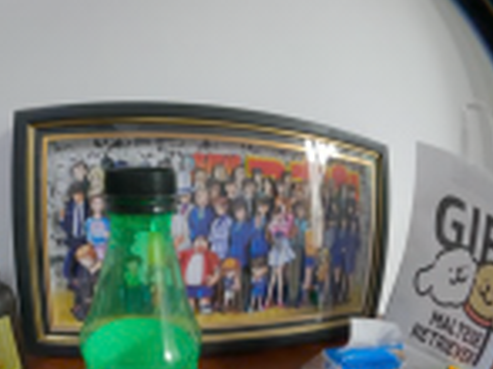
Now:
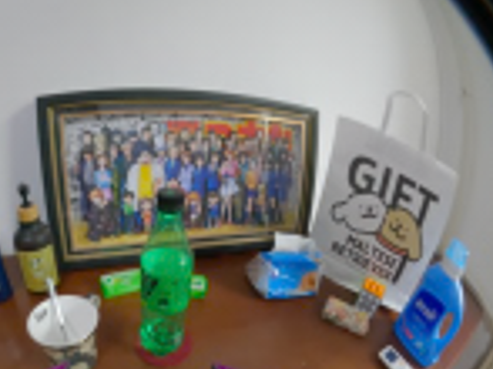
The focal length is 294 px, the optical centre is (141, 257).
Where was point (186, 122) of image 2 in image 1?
[221, 156]
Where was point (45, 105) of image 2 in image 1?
[25, 122]
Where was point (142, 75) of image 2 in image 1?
[162, 94]
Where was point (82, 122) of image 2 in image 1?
[75, 150]
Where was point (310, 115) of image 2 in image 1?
[377, 152]
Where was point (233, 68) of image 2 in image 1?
[280, 91]
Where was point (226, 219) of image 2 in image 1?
[275, 299]
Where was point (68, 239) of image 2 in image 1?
[45, 313]
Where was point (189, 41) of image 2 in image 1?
[223, 54]
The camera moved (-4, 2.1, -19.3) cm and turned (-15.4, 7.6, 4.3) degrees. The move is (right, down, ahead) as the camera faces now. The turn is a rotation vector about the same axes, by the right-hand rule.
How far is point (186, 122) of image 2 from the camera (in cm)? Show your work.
Same point in image 1: (221, 156)
Lens distortion: too large to triangulate
Depth by eye ≈ 53.2 cm
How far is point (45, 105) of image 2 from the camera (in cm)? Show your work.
Same point in image 1: (25, 122)
Lens distortion: too large to triangulate
Depth by eye ≈ 44.8 cm
